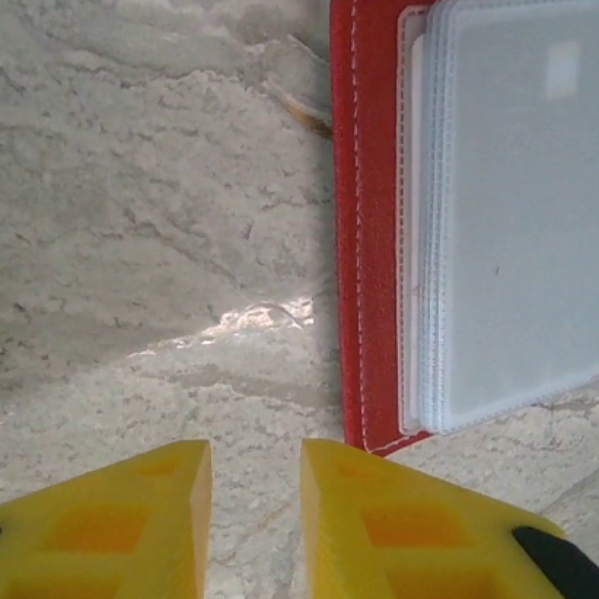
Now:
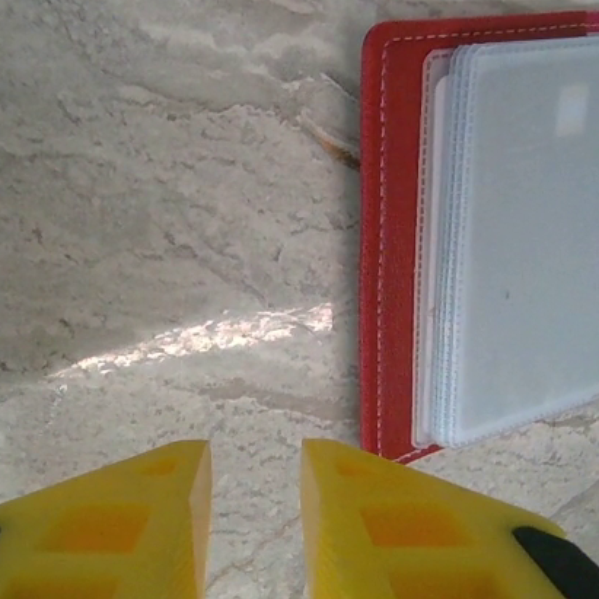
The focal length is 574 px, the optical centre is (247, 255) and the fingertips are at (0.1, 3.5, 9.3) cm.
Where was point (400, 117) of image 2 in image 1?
[373, 80]
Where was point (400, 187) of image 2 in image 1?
[376, 156]
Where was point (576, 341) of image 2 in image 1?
[572, 320]
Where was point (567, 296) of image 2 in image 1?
[562, 272]
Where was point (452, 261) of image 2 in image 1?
[435, 236]
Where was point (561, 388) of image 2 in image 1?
[557, 370]
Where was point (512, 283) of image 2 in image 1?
[501, 258]
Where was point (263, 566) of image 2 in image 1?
[246, 560]
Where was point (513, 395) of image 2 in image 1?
[506, 378]
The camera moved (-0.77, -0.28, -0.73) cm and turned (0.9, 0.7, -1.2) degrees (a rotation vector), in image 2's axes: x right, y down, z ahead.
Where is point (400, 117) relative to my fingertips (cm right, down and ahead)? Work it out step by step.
Same point in image 1: (373, 80)
Lens distortion: small
Without the rotation = (373, 80) rotated by (-0.9, -0.7, 1.2) degrees = (369, 93)
Shift in x = 369 - 400 = -31 px
Pixels from centre = 369 - 247 = 122 px
Depth = (focal length * move right - pixels from centre * move ahead) / shift = (574 * (-0.77) - 122 * (-0.73)) / (-31) = (-441.98 - (-89.06)) / (-31) = -352.92 / (-31) = 11.4 cm
Right of the camera = (x - centre x) * depth / focal length = (400 - 247) * 11.4 / 574 = 3.0 cm
Down from the camera = (y - centre y) * depth / focal length = (117 - 255) * 11.4 / 574 = -2.7 cm
From the fingertips = (right, down, depth) - fingertips = (3.0, -2.7, 11.4) - (0.1, 3.5, 9.3) = (2.9, -6.2, 2.1) cm
Between the fingers? no
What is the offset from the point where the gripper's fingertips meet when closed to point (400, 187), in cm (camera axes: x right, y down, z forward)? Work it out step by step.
Same point in image 1: (376, 156)
Lens distortion: small
Without the rotation = (376, 156) rotated by (-0.9, -0.7, 1.2) degrees = (370, 168)
Shift in x = 370 - 400 = -30 px
Pixels from centre = 370 - 247 = 123 px
Depth = (focal length * move right - pixels from centre * move ahead) / shift = (574 * (-0.77) - 123 * (-0.73)) / (-30) = (-441.98 - (-89.79)) / (-30) = -352.19 / (-30) = 11.7 cm
Right of the camera = (x - centre x) * depth / focal length = (400 - 247) * 11.7 / 574 = 3.1 cm
Down from the camera = (y - centre y) * depth / focal length = (187 - 255) * 11.7 / 574 = -1.4 cm
From the fingertips = (right, down, depth) - fingertips = (3.1, -1.4, 11.7) - (0.1, 3.5, 9.3) = (3.0, -4.9, 2.4) cm
Between the fingers? no
